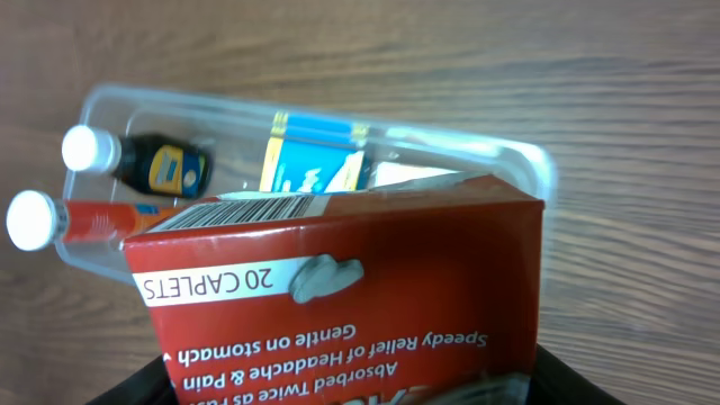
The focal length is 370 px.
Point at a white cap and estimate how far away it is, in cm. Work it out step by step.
Position in the image: (91, 145)
Endpoints: (89, 172), (93, 128)
Apparent span = sqrt((93 - 89)**2 + (172 - 128)**2) = 44 px
Physical span ~ 3.0 cm
Distance from the camera = focal length * physical span / apparent span = 370 * 3.0 / 44 = 25.2 cm
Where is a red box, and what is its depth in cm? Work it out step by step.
Position in the image: (425, 330)
Endpoints: (152, 316), (539, 280)
Apparent span = sqrt((539 - 152)**2 + (316 - 280)**2) = 389 px
Physical span ~ 6.6 cm
Distance from the camera = focal length * physical span / apparent span = 370 * 6.6 / 389 = 6.3 cm
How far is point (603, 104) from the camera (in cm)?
27.0
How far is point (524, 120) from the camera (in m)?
0.283
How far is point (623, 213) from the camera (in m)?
0.262
